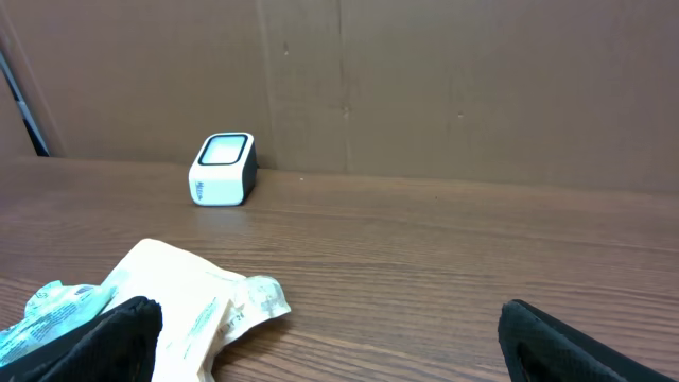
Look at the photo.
What's the range from the camera to pixel (519,24)? A rough figure will do.
Answer: 49 cm
Find how much deeper pixel (549,247) is than pixel (159,325) in this image. A rough figure will do.
Answer: 32 cm
I need to know: is pixel (668,162) nearer the camera than pixel (234,318) is? Return a boolean.
Answer: false
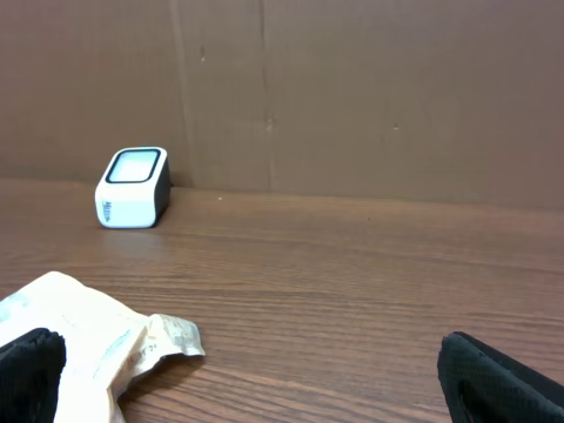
What's the range from the camera to pixel (475,112)? A rough figure will do.
Answer: 54 cm
Find how much deeper pixel (59,106) is than pixel (525,209) in this image. A rough figure will do.
Answer: 13 cm
I need to know: is pixel (249,206) nearer the camera than pixel (22,346) is? Return a boolean.
Answer: false
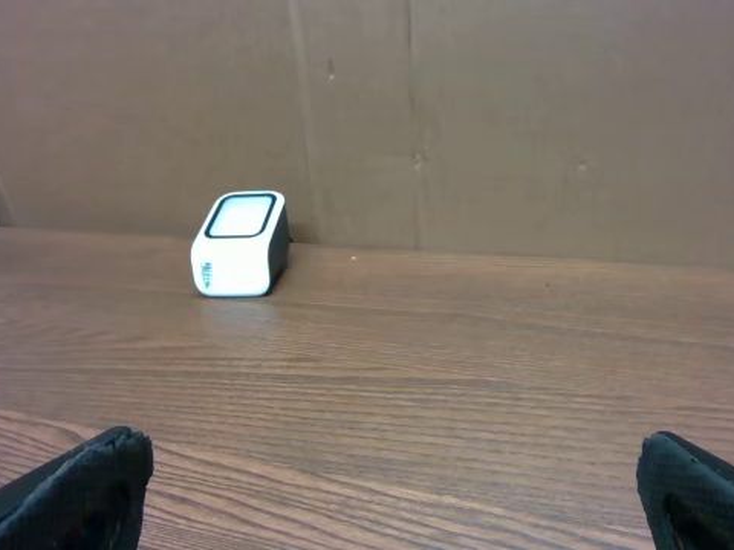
What's the range from the camera to pixel (584,112)? A rough figure will do.
Answer: 52 cm
Find how much deeper pixel (731,136) is than pixel (681,356) in this image. A rough figure will do.
Answer: 8 cm
I need to know: is pixel (277,81) nearer the camera than pixel (300,332) is? Return a boolean.
Answer: false
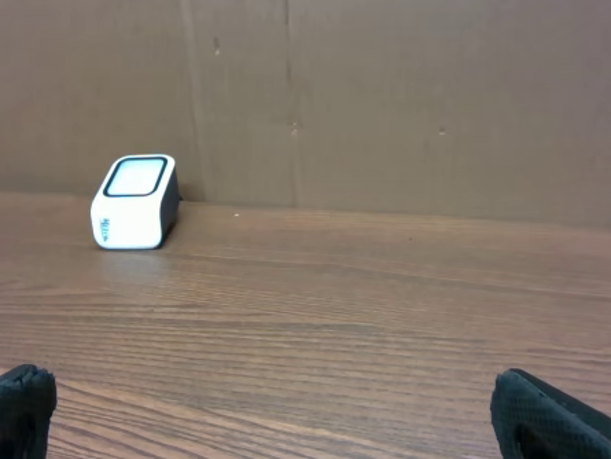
What's the range from the camera to pixel (283,205)? A rough figure will do.
Answer: 67 cm
Find how much deeper pixel (54,242) is than pixel (304,345) in this image. A rough figure will do.
Answer: 19 cm
I need to know: is pixel (411,151) nearer the camera than pixel (96,403) is? Return a boolean.
Answer: false
